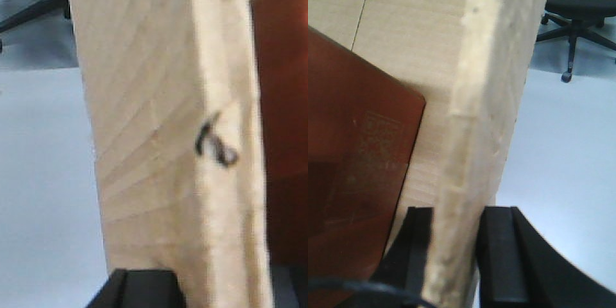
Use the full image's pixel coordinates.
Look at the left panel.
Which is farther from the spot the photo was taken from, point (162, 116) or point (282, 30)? Point (282, 30).
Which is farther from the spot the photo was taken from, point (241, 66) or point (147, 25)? Point (147, 25).
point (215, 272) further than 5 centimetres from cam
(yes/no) Yes.
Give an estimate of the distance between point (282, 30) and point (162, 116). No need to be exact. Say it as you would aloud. Six centimetres.
